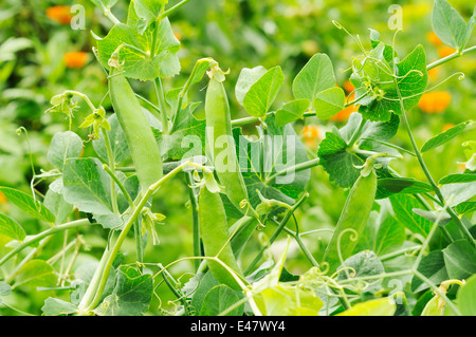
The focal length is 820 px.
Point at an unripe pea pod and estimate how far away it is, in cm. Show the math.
Location: (223, 138)
Opposite edges: (212, 67), (243, 212)
Size in the image = sqrt((243 - 212)**2 + (212 - 67)**2) = 148 px
Physical size ~ 7.3 cm
Distance from the camera = focal length * physical size / size in the image = 820 * 7.3 / 148 = 40.4 cm
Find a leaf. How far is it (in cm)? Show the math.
Location: (90, 189)
Opposite edges: (71, 158), (112, 227)
Size in the image = sqrt((112 - 71)**2 + (227 - 158)**2) = 80 px
Physical size ~ 4.0 cm
Distance from the camera = focal length * physical size / size in the image = 820 * 4.0 / 80 = 41.0 cm
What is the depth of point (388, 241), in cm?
49.3
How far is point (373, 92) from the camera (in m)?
0.408
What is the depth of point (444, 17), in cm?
44.3
